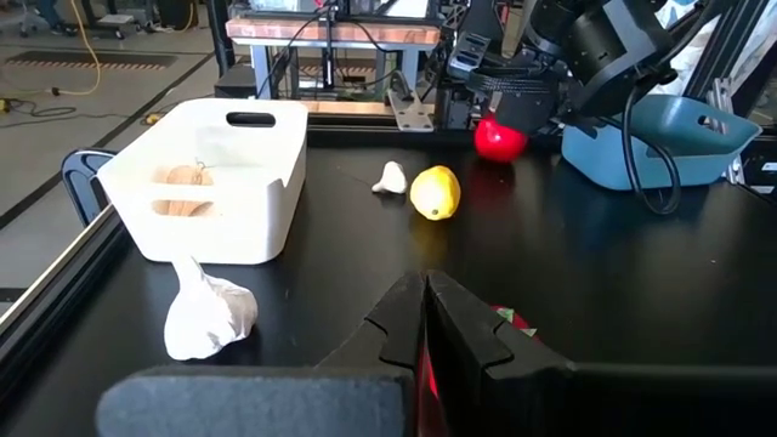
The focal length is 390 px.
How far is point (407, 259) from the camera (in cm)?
36.0
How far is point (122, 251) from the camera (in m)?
0.347
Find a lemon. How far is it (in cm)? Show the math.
Pixel: (435, 189)
Opposite edges: (418, 175), (455, 212)
Size in pixels = √((455 - 418)² + (212 - 175)²) = 52 px
True size ≈ 5.3 cm
Distance from the camera = focal length × true size / size in pixels = 390 × 5.3 / 52 = 39.8 cm
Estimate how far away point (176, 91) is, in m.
3.280
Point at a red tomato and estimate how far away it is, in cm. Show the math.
Pixel: (500, 141)
Opposite edges: (476, 129), (518, 155)
Size in pixels = √((518 - 476)² + (155 - 129)²) = 49 px
True size ≈ 6.4 cm
Distance from the camera = focal length × true size / size in pixels = 390 × 6.4 / 49 = 50.9 cm
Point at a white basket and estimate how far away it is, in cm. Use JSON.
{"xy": [251, 157], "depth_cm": 47.1}
